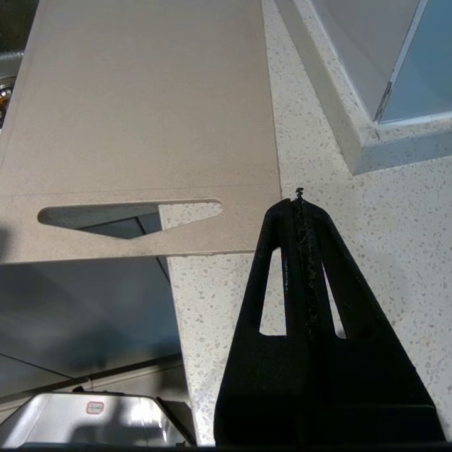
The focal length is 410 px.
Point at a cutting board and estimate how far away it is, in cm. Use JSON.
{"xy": [137, 129], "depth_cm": 38.0}
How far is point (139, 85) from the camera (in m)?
0.405
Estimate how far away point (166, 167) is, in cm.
36.1
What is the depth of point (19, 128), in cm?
37.9
